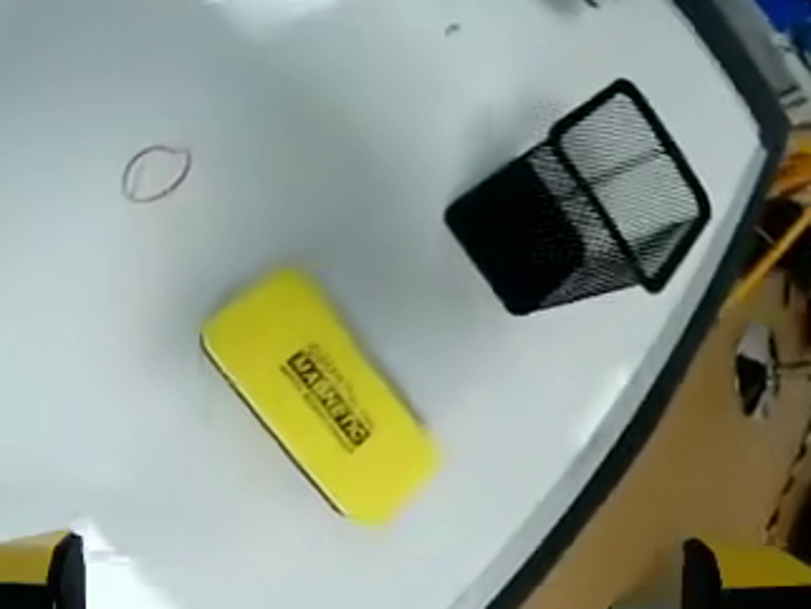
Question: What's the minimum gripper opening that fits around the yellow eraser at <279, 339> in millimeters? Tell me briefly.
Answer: Approximately 48 millimeters.

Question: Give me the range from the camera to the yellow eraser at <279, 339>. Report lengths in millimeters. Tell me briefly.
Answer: Somewhere near 208 millimeters.

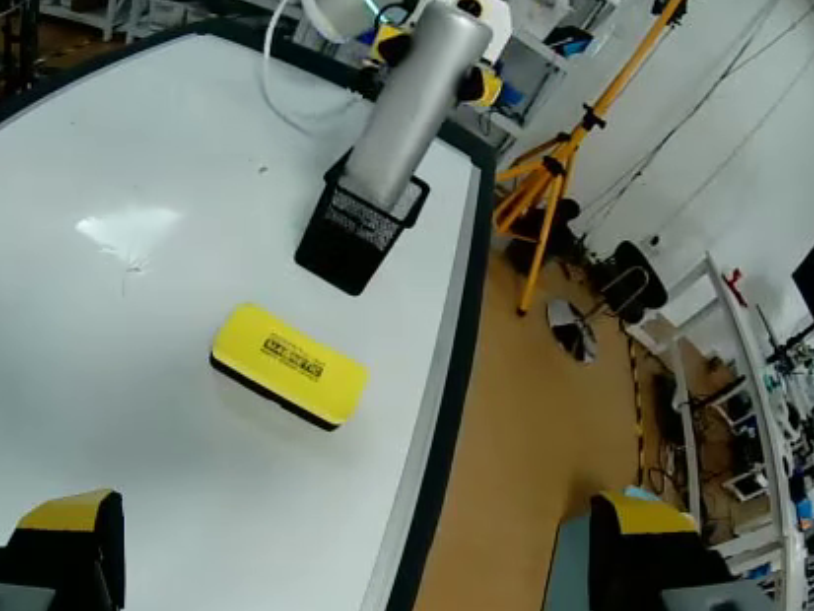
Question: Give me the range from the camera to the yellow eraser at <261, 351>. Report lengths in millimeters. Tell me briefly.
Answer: Somewhere near 283 millimeters.

